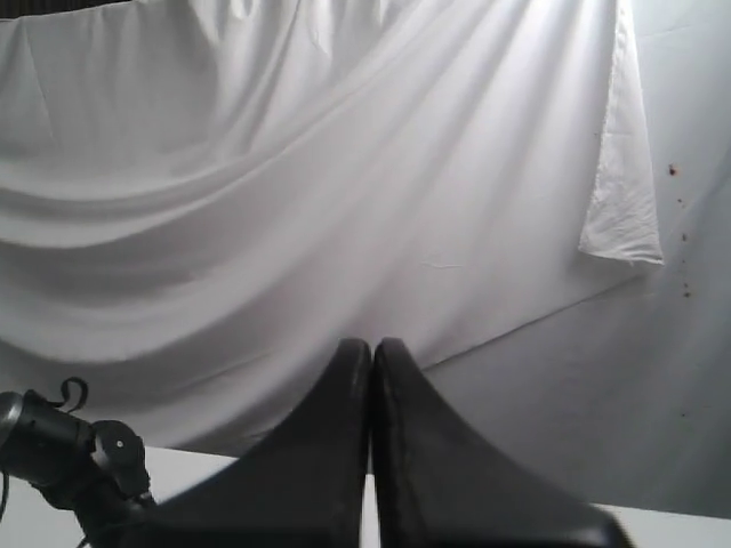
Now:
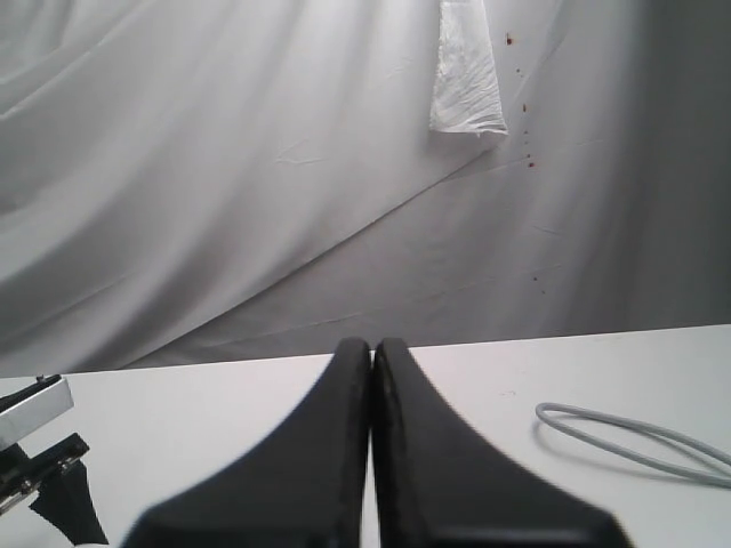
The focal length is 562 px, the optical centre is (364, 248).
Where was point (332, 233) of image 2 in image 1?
[467, 338]
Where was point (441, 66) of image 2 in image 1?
[597, 193]
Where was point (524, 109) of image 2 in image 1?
[684, 238]
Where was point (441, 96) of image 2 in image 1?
[594, 221]
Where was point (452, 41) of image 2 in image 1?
[611, 170]
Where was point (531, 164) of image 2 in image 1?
[687, 294]
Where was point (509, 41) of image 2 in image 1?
[673, 172]
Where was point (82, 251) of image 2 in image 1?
[239, 324]
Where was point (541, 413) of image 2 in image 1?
out of view
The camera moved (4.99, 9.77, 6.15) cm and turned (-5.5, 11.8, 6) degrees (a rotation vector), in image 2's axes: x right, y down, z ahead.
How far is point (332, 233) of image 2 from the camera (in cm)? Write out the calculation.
In image 1: (467, 338)
Lens distortion: small
Without the rotation = (467, 338) rotated by (5.5, -11.8, -6) degrees = (356, 277)
Parallax in y = 277 - 233 = 44 px
Pixels from centre = 277 - 248 = 29 px
Depth = (focal length * move down - pixels from centre * move ahead) / parallax = (562 * 9.77 - 29 * 6.15) / 44 = (5490.74 - 178.35) / 44 = 5312.39 / 44 = 120.7 cm
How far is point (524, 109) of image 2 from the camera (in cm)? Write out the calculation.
In image 1: (684, 238)
Lens distortion: small
Without the rotation = (684, 238) rotated by (5.5, -11.8, -6) degrees = (542, 162)
Parallax in y = 162 - 109 = 53 px
Pixels from centre = 162 - 248 = -86 px
Depth = (focal length * move down - pixels from centre * move ahead) / parallax = (562 * 9.77 - (-86) * 6.15) / 53 = (5490.74 - (-528.9)) / 53 = 6019.64 / 53 = 113.6 cm
